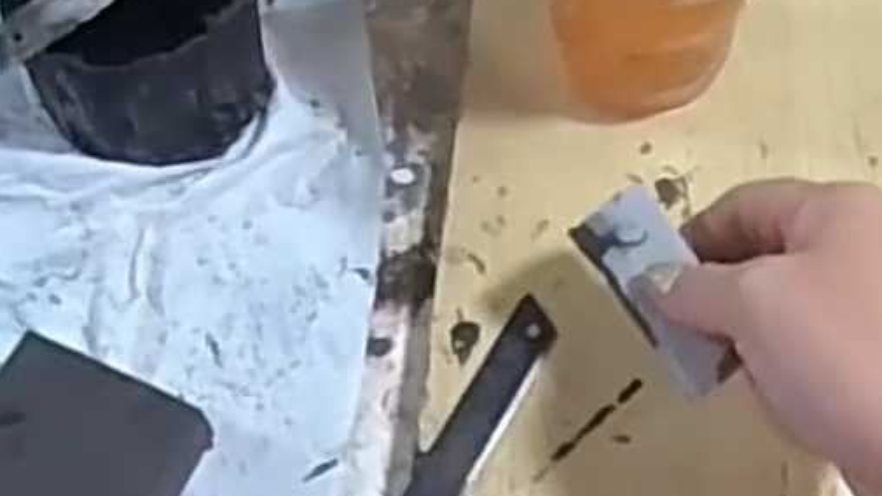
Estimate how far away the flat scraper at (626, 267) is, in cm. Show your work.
Endpoints: (603, 202), (731, 374)
True size ~ 6.9 cm
Size in pixels = sqrt((731 - 603)**2 + (374 - 202)**2) = 214 px
Focal length ~ 1340 px
Depth = focal length * true size / size in pixels = 1340 * 6.9 / 214 = 43.2 cm
